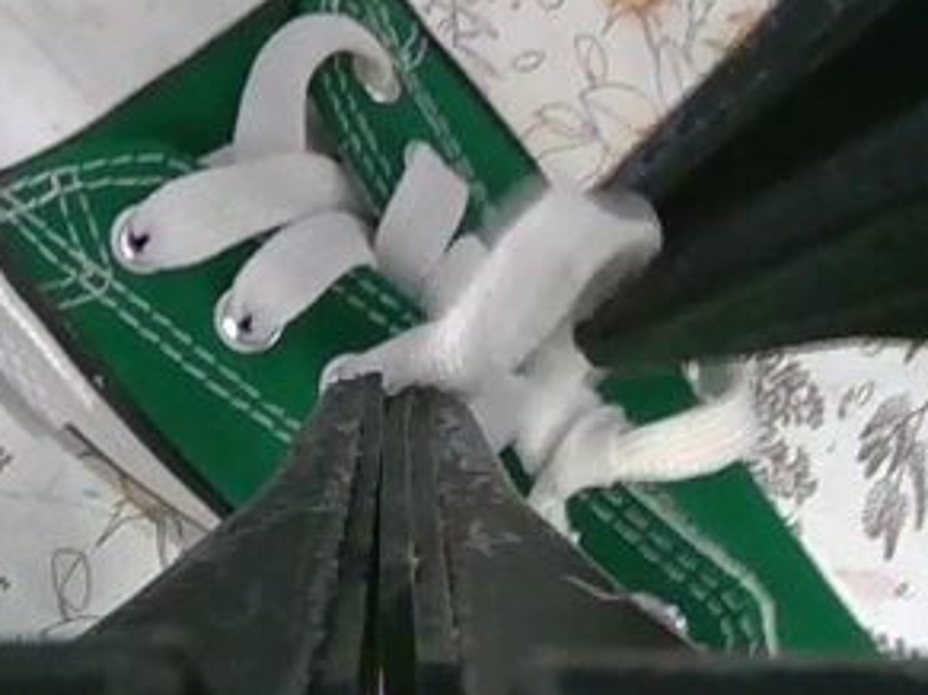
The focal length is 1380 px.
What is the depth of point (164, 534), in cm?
22.5
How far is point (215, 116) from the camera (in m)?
0.200
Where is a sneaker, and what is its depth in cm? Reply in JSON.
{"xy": [202, 160], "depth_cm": 19.8}
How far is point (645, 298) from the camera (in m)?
0.142
